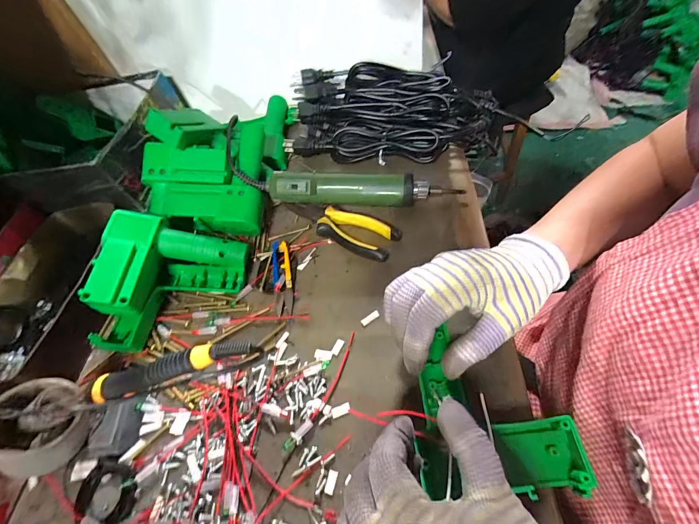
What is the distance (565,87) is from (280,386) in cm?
200.8

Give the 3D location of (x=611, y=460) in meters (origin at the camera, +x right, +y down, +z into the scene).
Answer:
(0.192, 0.146, 0.236)

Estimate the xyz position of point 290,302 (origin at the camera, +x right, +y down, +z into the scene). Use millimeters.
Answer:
(-68, 47, 373)

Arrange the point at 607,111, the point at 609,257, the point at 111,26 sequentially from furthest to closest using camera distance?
the point at 607,111 → the point at 111,26 → the point at 609,257

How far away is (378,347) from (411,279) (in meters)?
0.096

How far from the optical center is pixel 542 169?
4.869ft

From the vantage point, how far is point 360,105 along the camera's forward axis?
1.633ft

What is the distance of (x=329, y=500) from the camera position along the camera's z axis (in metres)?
0.259

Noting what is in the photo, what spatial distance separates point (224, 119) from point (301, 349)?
1.591 feet

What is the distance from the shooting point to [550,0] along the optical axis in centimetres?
83.3

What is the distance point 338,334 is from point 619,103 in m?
1.937

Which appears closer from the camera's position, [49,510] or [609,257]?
[609,257]

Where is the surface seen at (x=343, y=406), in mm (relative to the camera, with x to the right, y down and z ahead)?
(-6, 135, 299)

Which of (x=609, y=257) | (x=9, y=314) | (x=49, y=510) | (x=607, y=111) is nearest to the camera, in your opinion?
(x=609, y=257)

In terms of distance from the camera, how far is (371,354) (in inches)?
12.67

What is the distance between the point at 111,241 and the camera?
0.352 meters

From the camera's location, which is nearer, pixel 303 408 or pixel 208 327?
pixel 303 408

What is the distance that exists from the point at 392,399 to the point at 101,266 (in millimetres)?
329

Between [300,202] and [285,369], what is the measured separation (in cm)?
21.3

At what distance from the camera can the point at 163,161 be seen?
1.333 feet

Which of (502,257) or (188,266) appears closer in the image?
(502,257)

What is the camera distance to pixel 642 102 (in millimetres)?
1514

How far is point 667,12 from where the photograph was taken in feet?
4.830
